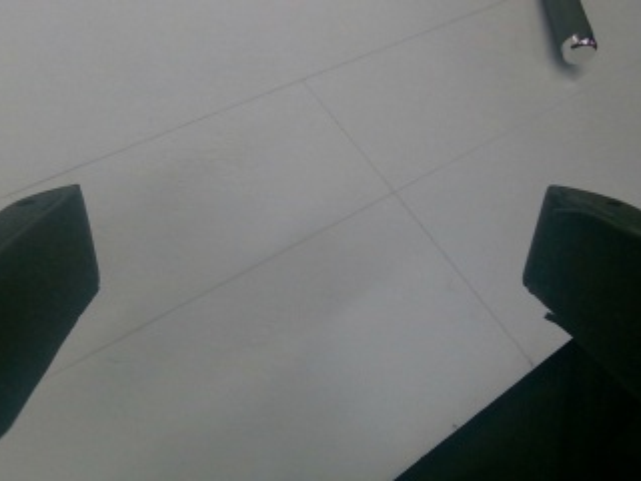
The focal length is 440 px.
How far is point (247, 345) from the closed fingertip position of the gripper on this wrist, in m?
0.100

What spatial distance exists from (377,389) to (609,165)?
204mm

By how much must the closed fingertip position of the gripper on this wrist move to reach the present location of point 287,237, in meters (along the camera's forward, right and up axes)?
(0.109, -0.012, -0.003)

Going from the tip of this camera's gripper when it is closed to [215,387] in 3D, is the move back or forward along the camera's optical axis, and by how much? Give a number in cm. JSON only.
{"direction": "forward", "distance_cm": 7.1}

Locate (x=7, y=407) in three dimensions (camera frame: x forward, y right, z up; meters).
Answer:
(0.060, -0.046, -0.025)

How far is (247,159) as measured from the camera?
0.234m

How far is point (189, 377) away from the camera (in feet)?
0.587

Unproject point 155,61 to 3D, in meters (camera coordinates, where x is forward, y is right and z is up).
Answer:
(0.254, -0.100, 0.108)

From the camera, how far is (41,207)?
7.0cm

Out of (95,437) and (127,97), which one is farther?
(127,97)

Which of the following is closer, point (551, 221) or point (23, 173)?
point (551, 221)

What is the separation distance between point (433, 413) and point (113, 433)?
5.24 inches

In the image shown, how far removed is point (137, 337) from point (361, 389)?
0.328 feet

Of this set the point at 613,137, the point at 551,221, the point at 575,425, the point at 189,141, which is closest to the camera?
the point at 551,221

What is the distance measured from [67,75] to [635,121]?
354 mm

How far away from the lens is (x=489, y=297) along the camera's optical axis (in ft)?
0.730

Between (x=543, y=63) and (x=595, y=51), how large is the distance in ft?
0.095

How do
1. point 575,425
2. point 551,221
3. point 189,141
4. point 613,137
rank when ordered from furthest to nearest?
1. point 613,137
2. point 189,141
3. point 575,425
4. point 551,221

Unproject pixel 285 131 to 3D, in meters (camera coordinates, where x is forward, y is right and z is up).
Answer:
(0.246, -0.020, 0.062)

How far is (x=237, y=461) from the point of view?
16.8cm

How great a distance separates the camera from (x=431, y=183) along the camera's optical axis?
0.247 metres

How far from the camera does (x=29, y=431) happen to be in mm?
158

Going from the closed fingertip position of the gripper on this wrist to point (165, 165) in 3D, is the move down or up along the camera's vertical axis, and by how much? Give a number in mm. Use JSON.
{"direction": "up", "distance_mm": 35}

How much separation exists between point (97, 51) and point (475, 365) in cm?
27.1

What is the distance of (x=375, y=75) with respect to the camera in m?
0.278

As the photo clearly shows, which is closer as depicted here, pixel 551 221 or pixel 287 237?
pixel 551 221

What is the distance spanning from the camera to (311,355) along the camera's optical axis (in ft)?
0.633
